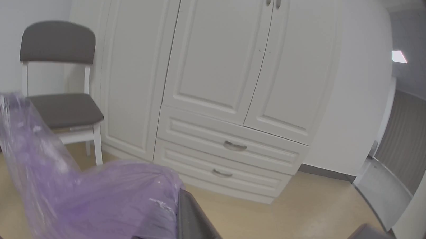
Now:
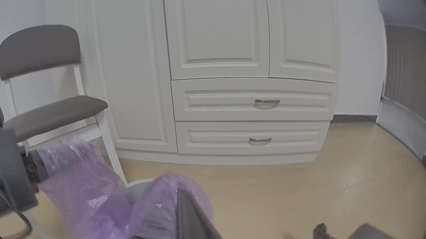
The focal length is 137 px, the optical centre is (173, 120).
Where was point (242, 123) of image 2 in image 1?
[210, 155]
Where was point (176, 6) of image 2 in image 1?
[182, 43]
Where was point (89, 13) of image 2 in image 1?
[110, 21]
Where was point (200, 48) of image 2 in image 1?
[191, 86]
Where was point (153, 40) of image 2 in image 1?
[155, 67]
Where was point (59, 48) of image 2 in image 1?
[76, 48]
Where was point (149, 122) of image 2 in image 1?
[135, 131]
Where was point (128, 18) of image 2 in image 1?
[141, 40]
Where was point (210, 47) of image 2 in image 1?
[200, 87]
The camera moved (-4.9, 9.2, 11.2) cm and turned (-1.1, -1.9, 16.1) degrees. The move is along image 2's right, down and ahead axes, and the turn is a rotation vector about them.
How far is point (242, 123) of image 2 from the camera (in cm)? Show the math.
Match in image 1: (210, 155)
Lens distortion: too large to triangulate
Depth ≈ 55.9 cm
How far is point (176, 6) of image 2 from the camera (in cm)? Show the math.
Match in image 1: (182, 43)
Lens distortion: too large to triangulate
Depth ≈ 43.1 cm
